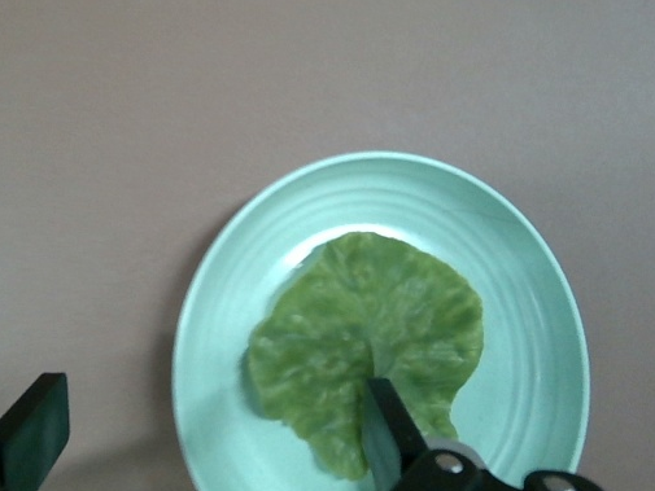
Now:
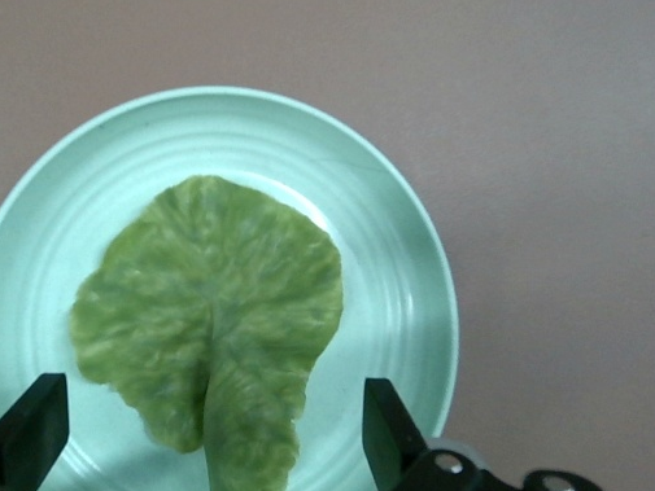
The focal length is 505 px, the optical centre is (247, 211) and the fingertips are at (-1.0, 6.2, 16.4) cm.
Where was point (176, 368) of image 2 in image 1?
[339, 403]
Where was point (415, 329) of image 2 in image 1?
[545, 364]
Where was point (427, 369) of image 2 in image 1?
[558, 401]
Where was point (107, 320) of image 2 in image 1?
[281, 364]
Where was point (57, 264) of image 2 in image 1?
[236, 315]
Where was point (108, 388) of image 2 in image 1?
[281, 423]
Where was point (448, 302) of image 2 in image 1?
[578, 340]
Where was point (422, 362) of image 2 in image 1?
[552, 393]
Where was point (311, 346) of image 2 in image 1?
[455, 380]
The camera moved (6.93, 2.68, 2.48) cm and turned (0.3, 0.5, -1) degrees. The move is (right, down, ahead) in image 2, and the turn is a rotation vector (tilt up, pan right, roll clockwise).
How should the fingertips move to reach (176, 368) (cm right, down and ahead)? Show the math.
Match in image 1: (339, 403)
Lens distortion: small
With the camera's turn undone = (339, 403) rotated by (-0.3, -0.5, 1) degrees = (331, 407)
Shift in x = 331 - 176 = 155 px
Pixels from centre = 331 - 247 = 84 px
Depth = (focal length * move right - pixels from centre * move ahead) / shift = (505 * 6.93 - 84 * 2.48) / 155 = (3499.65 - 208.32) / 155 = 3291.33 / 155 = 21.2 cm
Right of the camera = (x - centre x) * depth / focal length = (176 - 247) * 21.2 / 505 = -3.0 cm
Down from the camera = (y - centre y) * depth / focal length = (368 - 211) * 21.2 / 505 = 6.6 cm
From the fingertips = (right, down, depth) - fingertips = (-3.0, 6.6, 21.2) - (-1.0, 6.2, 16.4) = (-2.0, 0.4, 4.8) cm
Is that point where the fingertips would close? no
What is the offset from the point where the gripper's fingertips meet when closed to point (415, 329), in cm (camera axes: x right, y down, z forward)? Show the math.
Match in image 1: (545, 364)
Lens distortion: small
With the camera's turn undone = (545, 364) rotated by (-0.3, -0.5, 1) degrees = (537, 371)
Shift in x = 537 - 415 = 122 px
Pixels from centre = 537 - 247 = 290 px
Depth = (focal length * move right - pixels from centre * move ahead) / shift = (505 * 6.93 - 290 * 2.48) / 122 = (3499.65 - 719.2) / 122 = 2780.45 / 122 = 22.8 cm
Right of the camera = (x - centre x) * depth / focal length = (415 - 247) * 22.8 / 505 = 7.6 cm
Down from the camera = (y - centre y) * depth / focal length = (329 - 211) * 22.8 / 505 = 5.3 cm
From the fingertips = (right, down, depth) - fingertips = (7.6, 5.3, 22.8) - (-1.0, 6.2, 16.4) = (8.6, -0.9, 6.4) cm
Is that point where the fingertips would close? no
